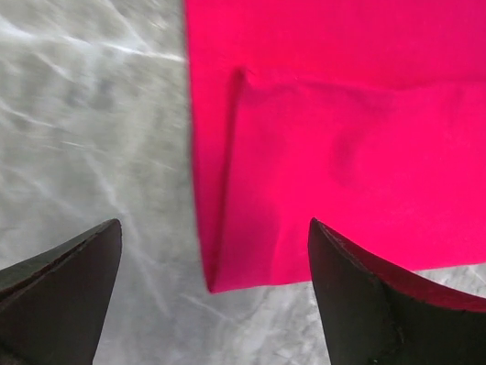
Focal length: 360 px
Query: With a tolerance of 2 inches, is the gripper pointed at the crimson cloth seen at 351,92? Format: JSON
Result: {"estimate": false}
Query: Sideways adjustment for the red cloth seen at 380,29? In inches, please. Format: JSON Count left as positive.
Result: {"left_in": -2.8}
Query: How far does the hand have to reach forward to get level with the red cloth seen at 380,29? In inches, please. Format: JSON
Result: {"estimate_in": 2.8}
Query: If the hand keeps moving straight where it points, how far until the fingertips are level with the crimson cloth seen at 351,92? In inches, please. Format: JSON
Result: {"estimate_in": 2.2}
